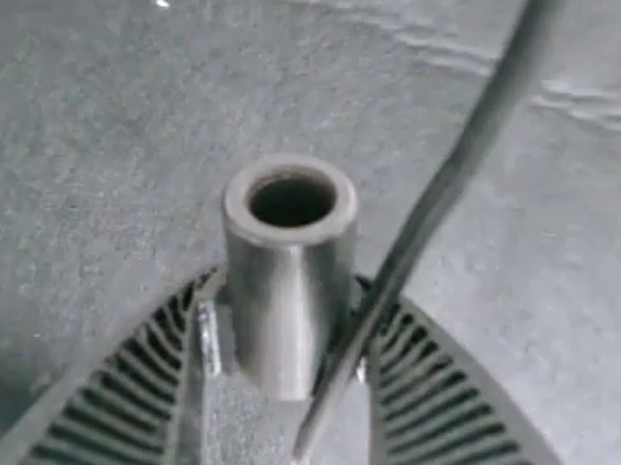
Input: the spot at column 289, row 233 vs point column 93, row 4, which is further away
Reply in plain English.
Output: My answer is point column 93, row 4.
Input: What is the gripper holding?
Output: The gripper is holding a hollow metal cylinder between its fingers.
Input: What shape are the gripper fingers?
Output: Tapered, with ribs
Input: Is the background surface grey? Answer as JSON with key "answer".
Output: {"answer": "yes"}
